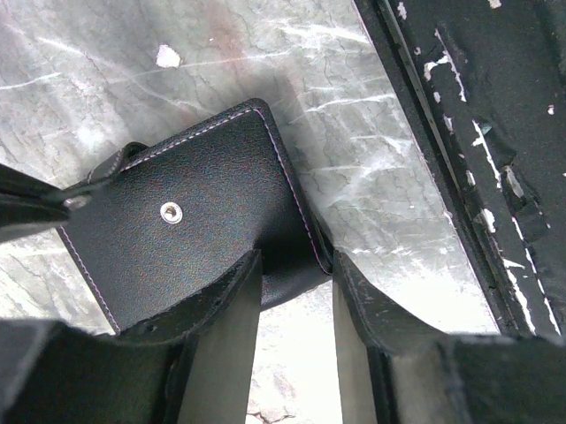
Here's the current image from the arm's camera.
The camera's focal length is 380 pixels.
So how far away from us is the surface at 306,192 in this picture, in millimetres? Somewhere near 155 millimetres.
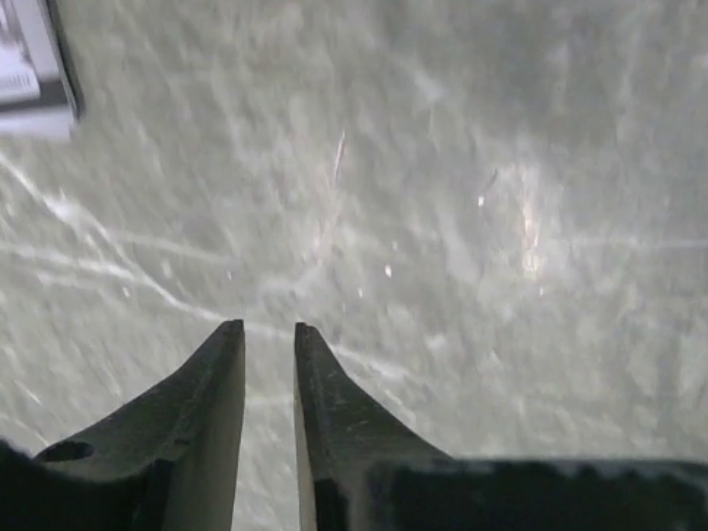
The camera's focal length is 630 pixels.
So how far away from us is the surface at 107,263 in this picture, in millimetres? Somewhere near 279 millimetres.
